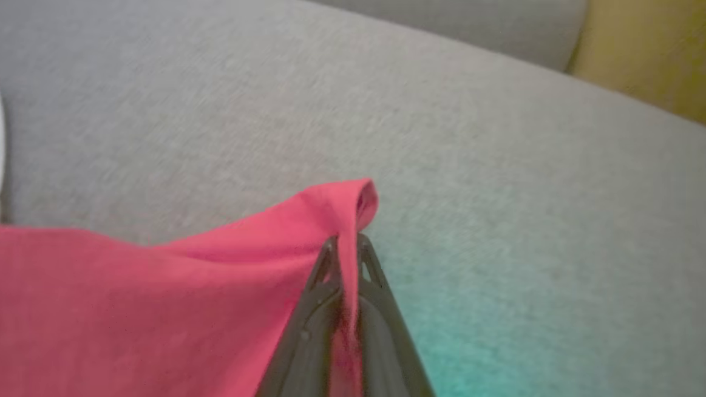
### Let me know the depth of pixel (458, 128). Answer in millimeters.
146 mm

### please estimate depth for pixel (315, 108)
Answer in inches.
5.7 in

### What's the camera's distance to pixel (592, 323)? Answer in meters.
0.106 m

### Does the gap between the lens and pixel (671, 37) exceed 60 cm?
no

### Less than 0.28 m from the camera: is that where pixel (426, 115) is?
yes

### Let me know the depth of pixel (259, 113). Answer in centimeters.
13.8 cm

